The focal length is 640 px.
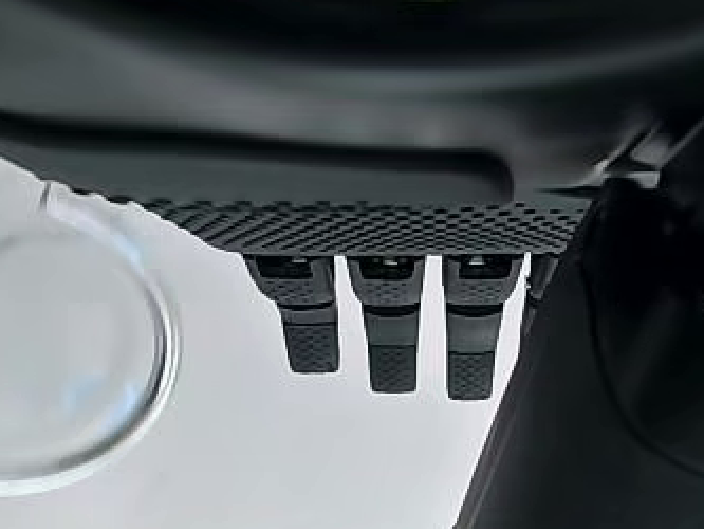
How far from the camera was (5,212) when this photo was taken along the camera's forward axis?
57.0 centimetres

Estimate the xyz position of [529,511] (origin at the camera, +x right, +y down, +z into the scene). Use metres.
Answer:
(0.017, 0.023, 0.057)

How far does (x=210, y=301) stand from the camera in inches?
24.91

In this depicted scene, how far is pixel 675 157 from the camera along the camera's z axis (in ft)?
0.178

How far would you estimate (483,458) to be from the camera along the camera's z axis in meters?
0.066

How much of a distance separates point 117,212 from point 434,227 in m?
0.545

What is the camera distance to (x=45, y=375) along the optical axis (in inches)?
22.69

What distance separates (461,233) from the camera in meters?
0.104

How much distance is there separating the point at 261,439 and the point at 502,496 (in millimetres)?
623

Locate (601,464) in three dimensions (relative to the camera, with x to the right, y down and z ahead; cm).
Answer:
(2.2, 1.7, 5.2)

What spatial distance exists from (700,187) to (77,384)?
608 millimetres

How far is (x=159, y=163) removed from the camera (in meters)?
0.074

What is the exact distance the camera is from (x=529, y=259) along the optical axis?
0.145 m

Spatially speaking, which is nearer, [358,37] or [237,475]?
[358,37]

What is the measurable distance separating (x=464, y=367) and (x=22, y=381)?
1.617 ft

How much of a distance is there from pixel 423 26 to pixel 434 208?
0.039m

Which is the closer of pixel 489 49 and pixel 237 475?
pixel 489 49

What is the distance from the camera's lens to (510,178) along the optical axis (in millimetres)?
73

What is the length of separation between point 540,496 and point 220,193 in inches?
2.08

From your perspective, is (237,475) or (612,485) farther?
(237,475)

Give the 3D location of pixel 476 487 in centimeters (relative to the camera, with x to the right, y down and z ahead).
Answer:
(1.3, 2.4, 6.5)
